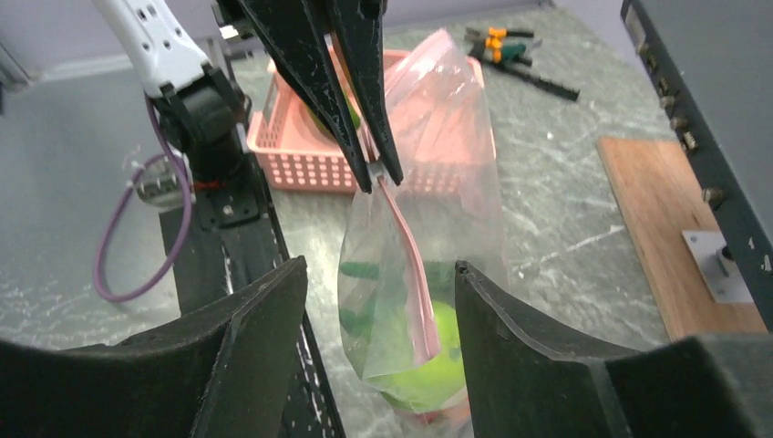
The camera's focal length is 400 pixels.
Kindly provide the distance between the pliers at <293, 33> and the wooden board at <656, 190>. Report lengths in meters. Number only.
0.597
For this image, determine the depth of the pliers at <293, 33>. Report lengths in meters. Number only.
0.135
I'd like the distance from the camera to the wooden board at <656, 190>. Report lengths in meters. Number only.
0.565
